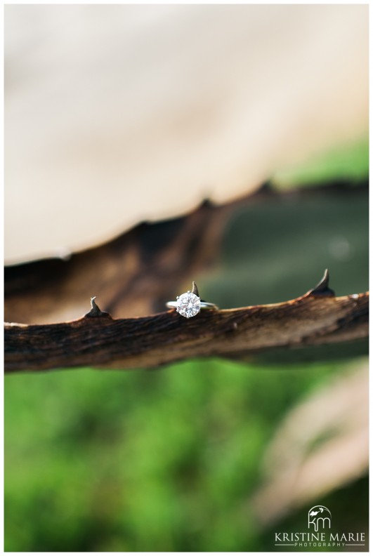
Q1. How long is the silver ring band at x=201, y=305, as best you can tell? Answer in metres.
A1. 0.019 m.

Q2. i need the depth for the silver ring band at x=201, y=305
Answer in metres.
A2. 0.311 m.

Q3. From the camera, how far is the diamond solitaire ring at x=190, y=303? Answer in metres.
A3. 0.313 m.

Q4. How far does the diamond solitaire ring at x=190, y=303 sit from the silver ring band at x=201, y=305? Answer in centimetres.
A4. 0.4 cm.

